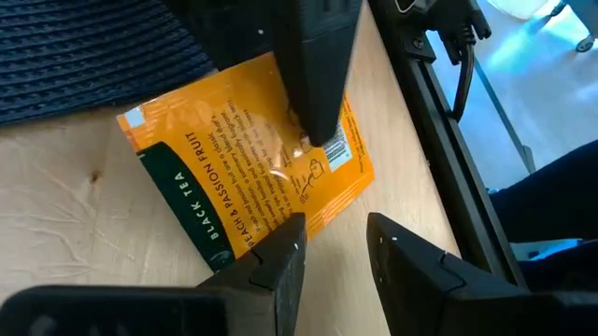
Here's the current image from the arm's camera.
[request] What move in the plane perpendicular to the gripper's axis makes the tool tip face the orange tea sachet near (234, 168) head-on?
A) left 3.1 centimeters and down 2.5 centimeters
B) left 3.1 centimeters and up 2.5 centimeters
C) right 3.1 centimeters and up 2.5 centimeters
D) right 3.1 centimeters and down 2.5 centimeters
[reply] B
